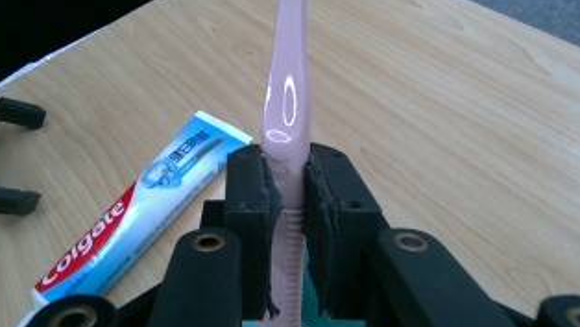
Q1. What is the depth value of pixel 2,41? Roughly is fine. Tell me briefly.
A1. Seen from the camera, pixel 2,41 lies at a depth of 0.96 meters.

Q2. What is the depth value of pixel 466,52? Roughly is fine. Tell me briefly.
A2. Seen from the camera, pixel 466,52 lies at a depth of 0.38 meters.

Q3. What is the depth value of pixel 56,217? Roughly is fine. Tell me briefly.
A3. Seen from the camera, pixel 56,217 lies at a depth of 0.31 meters.

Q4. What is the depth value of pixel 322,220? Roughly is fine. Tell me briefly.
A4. Seen from the camera, pixel 322,220 lies at a depth of 0.08 meters.

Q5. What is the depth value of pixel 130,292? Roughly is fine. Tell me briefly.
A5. Seen from the camera, pixel 130,292 lies at a depth of 0.27 meters.

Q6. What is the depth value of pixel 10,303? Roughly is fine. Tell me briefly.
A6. Seen from the camera, pixel 10,303 lies at a depth of 0.27 meters.

